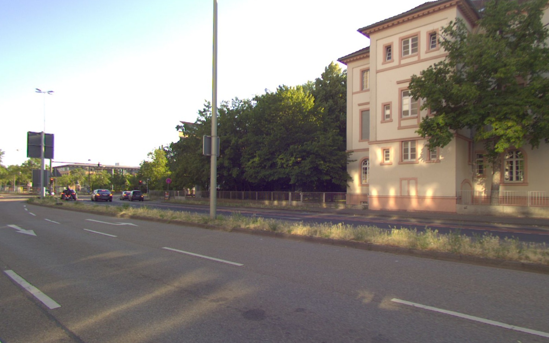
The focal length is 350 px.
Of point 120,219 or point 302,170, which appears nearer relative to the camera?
point 120,219

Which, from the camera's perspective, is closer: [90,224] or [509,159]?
[90,224]

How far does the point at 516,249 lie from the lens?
666cm

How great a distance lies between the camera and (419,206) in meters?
22.1

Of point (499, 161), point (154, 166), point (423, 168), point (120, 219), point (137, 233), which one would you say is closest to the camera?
point (137, 233)

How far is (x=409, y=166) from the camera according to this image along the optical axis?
2272 centimetres

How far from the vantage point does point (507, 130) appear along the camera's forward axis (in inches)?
685

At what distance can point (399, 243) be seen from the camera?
7.66m

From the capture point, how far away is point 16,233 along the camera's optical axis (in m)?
12.2

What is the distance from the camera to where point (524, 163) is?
2488cm

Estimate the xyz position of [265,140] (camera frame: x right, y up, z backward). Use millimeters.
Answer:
(-765, 2575, -29230)

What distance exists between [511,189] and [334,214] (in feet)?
37.2

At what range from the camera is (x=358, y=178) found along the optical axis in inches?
1165

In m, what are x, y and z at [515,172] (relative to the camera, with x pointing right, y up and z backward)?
(17.85, -0.07, -25.22)

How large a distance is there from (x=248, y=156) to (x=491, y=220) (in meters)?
20.8

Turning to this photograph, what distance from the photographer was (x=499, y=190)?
20152 millimetres

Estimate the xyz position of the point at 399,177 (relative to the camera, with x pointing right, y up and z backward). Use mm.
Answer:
(8492, -417, -23151)

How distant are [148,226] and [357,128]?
21185 mm

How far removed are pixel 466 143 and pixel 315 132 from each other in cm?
1435

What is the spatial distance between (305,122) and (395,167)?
10233 mm

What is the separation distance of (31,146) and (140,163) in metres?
29.6

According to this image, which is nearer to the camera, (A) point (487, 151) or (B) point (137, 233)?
(B) point (137, 233)

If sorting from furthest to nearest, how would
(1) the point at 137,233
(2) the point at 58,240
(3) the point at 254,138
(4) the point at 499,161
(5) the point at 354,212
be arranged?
(3) the point at 254,138 > (5) the point at 354,212 > (4) the point at 499,161 > (1) the point at 137,233 > (2) the point at 58,240
